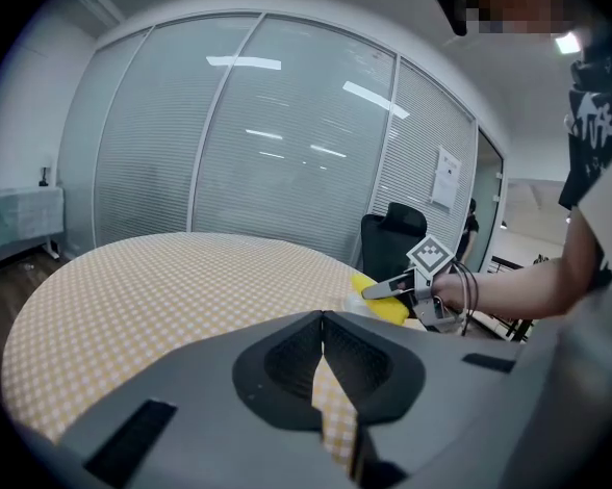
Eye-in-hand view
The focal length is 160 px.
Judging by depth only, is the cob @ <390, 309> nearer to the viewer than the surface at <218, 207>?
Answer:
yes
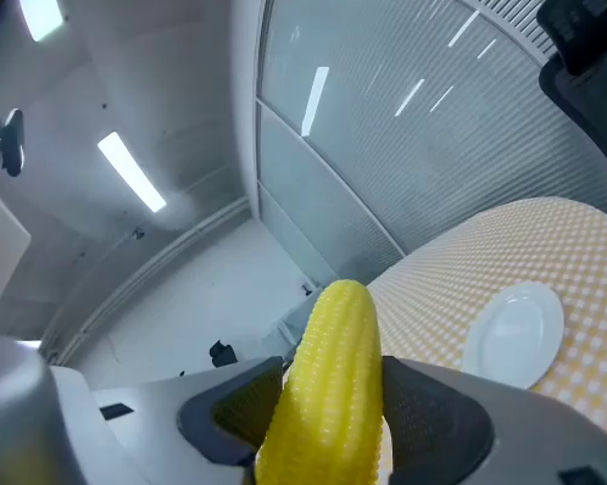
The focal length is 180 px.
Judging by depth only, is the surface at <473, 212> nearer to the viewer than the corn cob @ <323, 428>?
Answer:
no
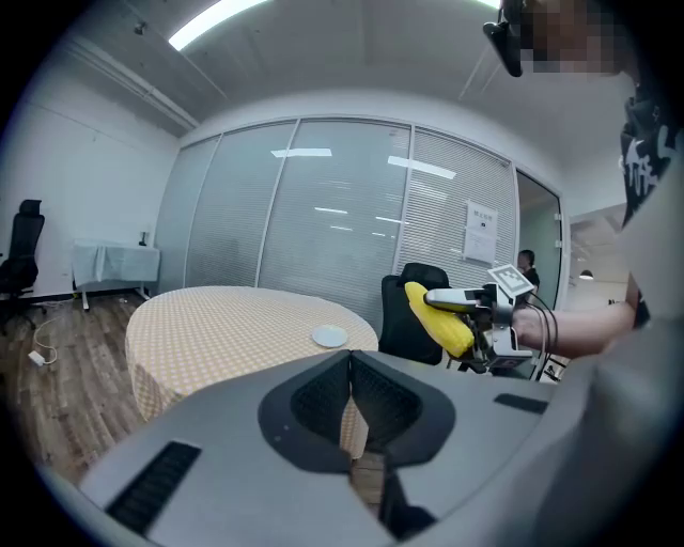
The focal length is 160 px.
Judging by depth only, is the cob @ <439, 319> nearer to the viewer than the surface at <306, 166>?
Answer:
yes
